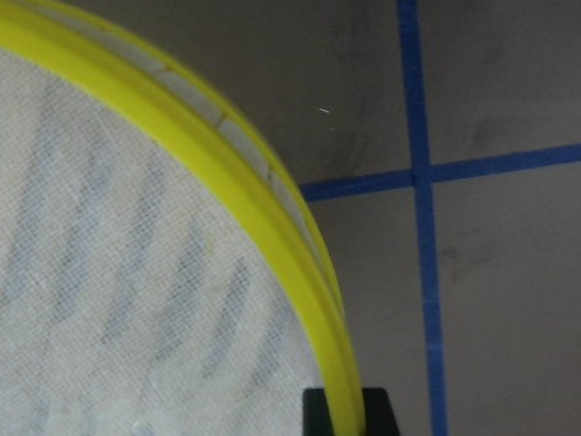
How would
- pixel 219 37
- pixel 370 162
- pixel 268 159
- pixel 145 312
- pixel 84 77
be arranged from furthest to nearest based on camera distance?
1. pixel 370 162
2. pixel 219 37
3. pixel 145 312
4. pixel 268 159
5. pixel 84 77

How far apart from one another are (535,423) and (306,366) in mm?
270

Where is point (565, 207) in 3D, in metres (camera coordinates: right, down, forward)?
(0.152, -0.006, 0.322)

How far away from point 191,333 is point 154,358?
0.045 ft

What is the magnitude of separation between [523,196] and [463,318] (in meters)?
0.08

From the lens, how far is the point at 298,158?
0.31 meters

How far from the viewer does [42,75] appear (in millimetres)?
135

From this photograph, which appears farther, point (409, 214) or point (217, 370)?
point (409, 214)

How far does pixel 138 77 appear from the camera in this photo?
0.11 metres

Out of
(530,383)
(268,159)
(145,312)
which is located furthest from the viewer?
(530,383)

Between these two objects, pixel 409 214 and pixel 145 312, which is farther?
pixel 409 214

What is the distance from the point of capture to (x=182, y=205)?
14.8 centimetres

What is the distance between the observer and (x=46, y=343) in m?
0.16

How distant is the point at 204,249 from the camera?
151mm

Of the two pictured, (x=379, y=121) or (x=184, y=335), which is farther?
(x=379, y=121)

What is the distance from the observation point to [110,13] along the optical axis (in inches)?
11.35

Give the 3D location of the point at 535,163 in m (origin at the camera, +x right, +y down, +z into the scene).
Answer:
(0.133, -0.029, 0.314)

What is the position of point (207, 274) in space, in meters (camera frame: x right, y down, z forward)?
(-0.022, 0.015, 0.154)

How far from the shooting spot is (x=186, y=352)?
0.16 metres

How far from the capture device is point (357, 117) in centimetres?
30.5

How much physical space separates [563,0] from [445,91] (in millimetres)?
73

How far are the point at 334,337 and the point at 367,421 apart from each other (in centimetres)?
2.9

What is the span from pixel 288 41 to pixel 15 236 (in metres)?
0.18
